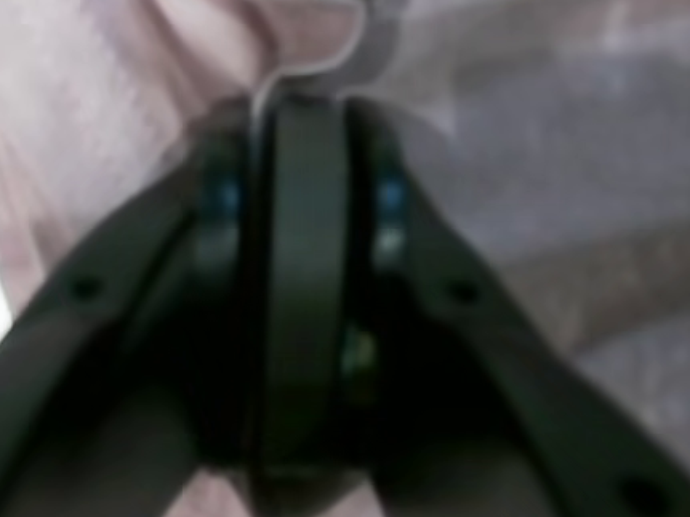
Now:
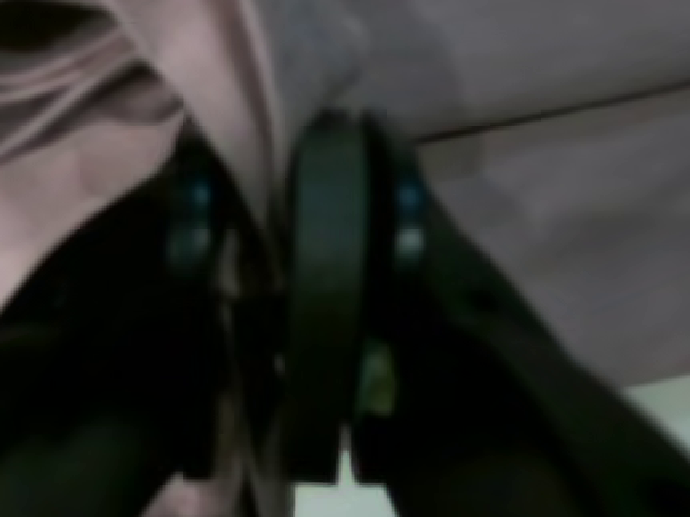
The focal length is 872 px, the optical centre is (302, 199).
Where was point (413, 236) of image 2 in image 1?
on the gripper
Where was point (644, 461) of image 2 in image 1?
on the gripper
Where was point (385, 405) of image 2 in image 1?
on the gripper
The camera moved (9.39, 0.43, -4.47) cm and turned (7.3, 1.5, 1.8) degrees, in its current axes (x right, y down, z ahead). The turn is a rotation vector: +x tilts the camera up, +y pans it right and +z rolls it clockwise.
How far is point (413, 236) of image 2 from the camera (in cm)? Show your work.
In image 1: it moves with the camera, so can't triangulate
Estimated depth ≈ 9.4 cm
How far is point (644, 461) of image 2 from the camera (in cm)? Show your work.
In image 1: it moves with the camera, so can't triangulate
Estimated depth ≈ 6.7 cm
